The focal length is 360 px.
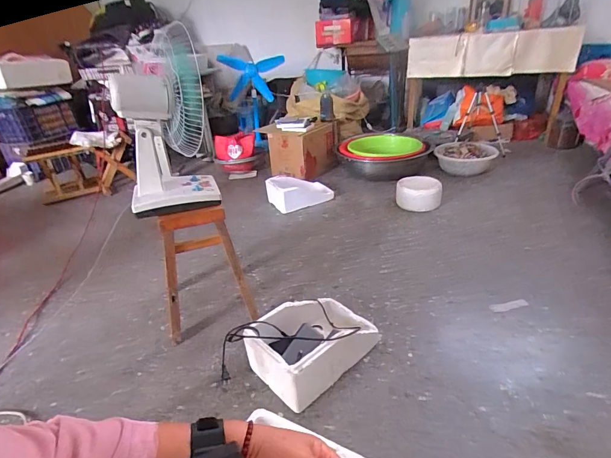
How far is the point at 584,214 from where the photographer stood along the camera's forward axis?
1.909 meters

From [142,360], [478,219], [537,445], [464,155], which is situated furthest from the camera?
[464,155]

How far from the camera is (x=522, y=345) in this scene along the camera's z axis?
1.067m

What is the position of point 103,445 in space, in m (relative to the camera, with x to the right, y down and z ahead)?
(-0.193, 0.207, 0.345)

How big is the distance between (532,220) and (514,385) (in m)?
1.136

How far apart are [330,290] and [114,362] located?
762 mm

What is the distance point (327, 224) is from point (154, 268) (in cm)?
84.6

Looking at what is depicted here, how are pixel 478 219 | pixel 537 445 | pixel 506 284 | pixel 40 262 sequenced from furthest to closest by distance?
1. pixel 40 262
2. pixel 478 219
3. pixel 506 284
4. pixel 537 445

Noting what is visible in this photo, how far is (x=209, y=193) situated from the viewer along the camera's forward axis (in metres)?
1.091

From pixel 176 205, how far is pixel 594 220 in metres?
1.997

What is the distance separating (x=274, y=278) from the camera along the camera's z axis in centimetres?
145.9

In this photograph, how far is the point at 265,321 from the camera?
1036 mm

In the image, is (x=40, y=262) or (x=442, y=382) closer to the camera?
(x=442, y=382)

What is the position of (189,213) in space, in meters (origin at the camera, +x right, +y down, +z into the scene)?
(-0.338, -0.045, 1.052)

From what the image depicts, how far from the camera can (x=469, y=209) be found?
190.1cm

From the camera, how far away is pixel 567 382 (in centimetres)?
95.8

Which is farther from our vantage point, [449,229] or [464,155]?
[464,155]

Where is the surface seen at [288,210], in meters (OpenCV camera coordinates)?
(-0.099, -0.108, 2.056)

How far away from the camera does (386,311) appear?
123.5 centimetres

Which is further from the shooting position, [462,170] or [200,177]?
[462,170]

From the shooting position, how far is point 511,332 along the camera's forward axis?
111.3 cm

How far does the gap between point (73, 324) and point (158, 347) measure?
0.448 metres

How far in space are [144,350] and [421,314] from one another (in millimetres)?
918
